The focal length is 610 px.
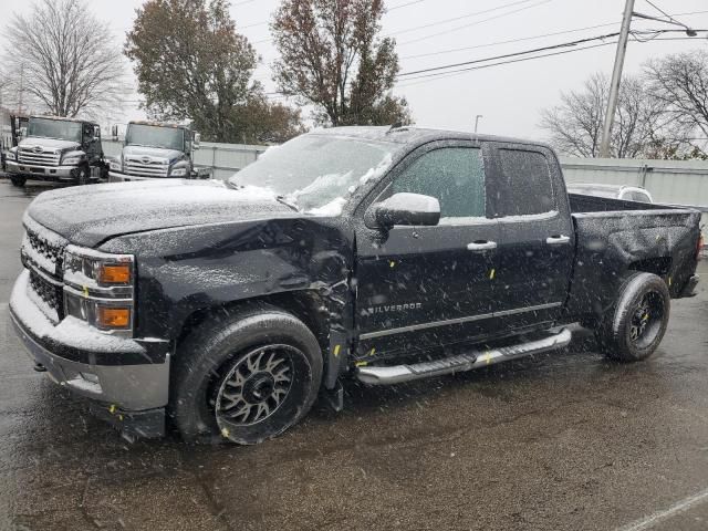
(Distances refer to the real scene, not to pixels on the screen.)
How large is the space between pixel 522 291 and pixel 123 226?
2.75 m

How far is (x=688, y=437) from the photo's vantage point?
384cm

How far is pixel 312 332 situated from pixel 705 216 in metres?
14.8

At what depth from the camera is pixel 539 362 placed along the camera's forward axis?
529 centimetres

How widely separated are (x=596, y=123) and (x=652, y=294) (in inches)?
2125

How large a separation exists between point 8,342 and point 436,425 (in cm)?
337

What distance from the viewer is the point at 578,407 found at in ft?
13.9

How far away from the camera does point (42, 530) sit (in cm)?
253

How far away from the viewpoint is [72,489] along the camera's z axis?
2.83 m

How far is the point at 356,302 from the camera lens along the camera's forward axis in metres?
3.49

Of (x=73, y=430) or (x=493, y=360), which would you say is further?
(x=493, y=360)

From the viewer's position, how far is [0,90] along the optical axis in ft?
164

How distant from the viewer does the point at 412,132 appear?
4.04 metres

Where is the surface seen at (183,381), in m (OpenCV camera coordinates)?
(-0.85, 0.57, 3.00)

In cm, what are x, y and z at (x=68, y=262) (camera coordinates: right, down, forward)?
(-137, -1, 291)

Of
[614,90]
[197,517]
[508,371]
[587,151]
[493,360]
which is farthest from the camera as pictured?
[587,151]

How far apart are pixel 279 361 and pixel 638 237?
11.2 ft

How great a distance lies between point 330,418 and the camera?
381cm

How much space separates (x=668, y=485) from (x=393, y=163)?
2.35 m

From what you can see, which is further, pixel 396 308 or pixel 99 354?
pixel 396 308

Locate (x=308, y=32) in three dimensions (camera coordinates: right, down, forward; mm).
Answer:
(-2197, -11145, 29016)

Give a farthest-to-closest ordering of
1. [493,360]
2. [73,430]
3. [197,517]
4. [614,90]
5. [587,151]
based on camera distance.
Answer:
[587,151] > [614,90] > [493,360] > [73,430] > [197,517]

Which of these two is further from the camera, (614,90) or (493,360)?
(614,90)
